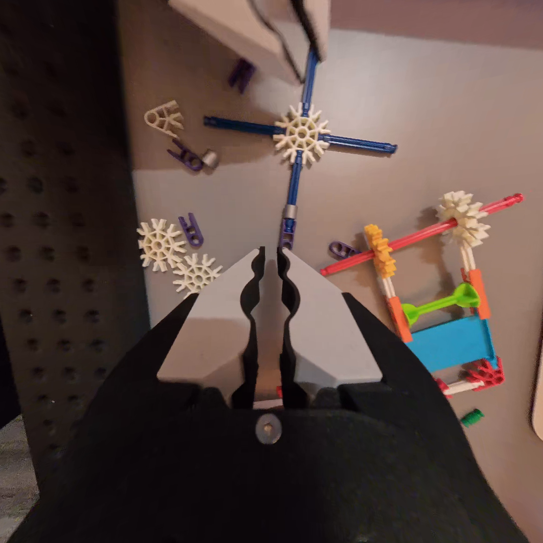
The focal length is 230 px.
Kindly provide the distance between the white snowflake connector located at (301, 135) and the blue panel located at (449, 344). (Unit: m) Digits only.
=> 0.190
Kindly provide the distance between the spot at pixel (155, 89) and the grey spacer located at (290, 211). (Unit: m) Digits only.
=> 0.122
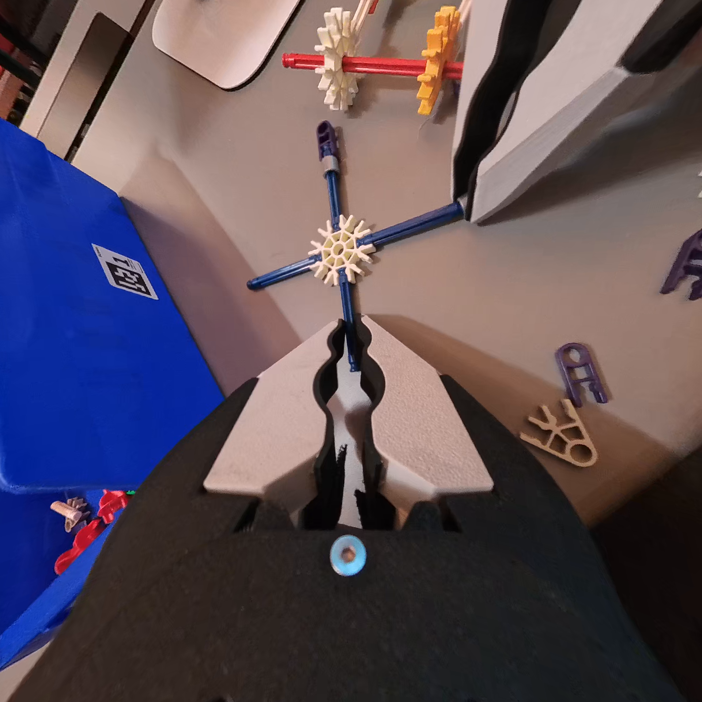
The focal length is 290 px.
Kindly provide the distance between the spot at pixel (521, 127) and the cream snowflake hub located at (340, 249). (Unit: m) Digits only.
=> 0.093
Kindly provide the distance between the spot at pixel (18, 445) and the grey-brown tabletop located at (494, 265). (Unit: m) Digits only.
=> 0.180
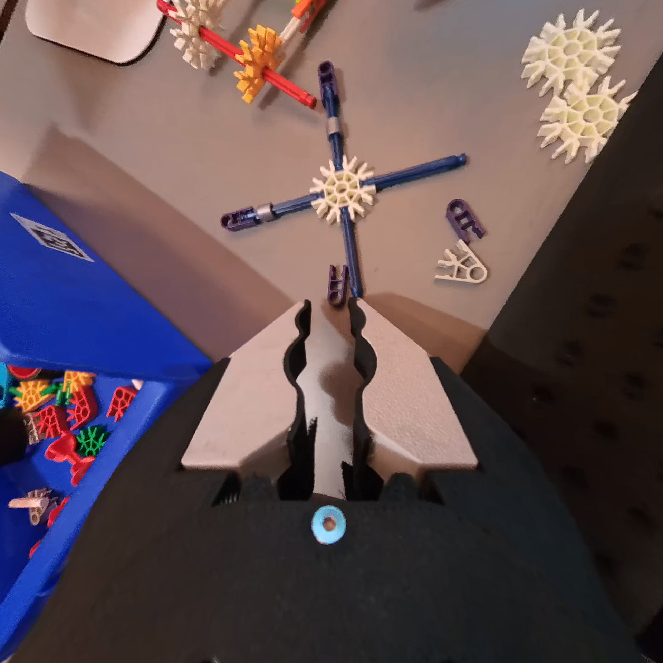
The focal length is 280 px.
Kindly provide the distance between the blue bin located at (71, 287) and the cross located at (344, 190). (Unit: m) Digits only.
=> 0.154
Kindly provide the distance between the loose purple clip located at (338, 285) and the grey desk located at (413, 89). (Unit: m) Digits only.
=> 0.118
